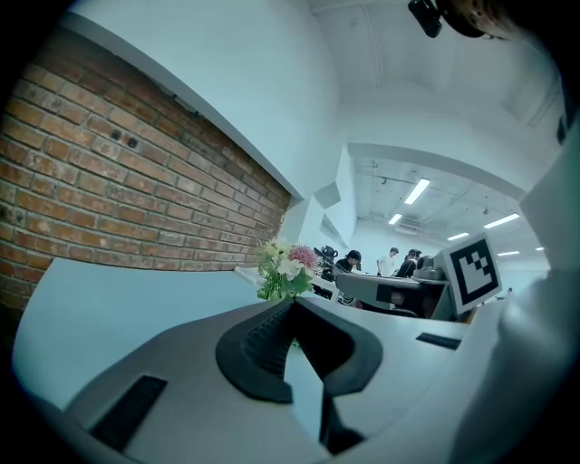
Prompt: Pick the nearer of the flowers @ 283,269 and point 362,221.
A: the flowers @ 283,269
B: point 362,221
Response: A

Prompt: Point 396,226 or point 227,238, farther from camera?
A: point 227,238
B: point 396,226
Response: B

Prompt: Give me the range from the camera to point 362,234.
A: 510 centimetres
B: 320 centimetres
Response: A

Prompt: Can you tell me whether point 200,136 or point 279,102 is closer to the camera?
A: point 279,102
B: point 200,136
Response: B

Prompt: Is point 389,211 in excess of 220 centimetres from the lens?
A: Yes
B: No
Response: A

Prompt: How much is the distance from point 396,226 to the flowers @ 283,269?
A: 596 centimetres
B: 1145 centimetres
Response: A

